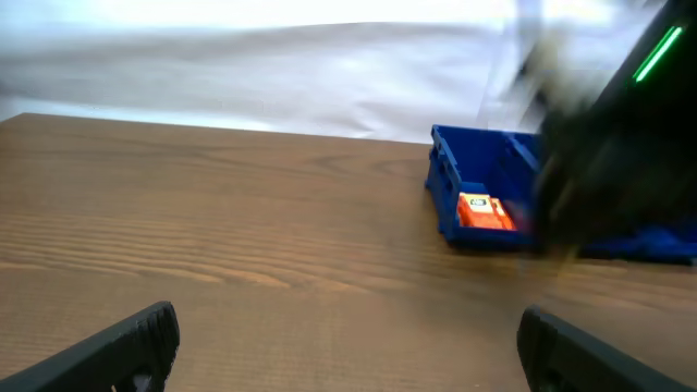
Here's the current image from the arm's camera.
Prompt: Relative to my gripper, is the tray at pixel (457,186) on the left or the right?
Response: right

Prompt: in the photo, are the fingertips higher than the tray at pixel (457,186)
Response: no

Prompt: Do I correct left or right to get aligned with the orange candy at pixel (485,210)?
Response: right

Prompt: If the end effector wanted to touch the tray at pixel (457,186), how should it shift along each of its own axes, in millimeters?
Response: 101 millimetres to the right, then 76 millimetres down, then 261 millimetres forward

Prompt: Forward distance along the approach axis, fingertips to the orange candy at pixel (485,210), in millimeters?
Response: around 284 millimetres

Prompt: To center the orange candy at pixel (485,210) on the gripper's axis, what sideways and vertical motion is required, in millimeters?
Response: 142 millimetres to the right, then 115 millimetres down

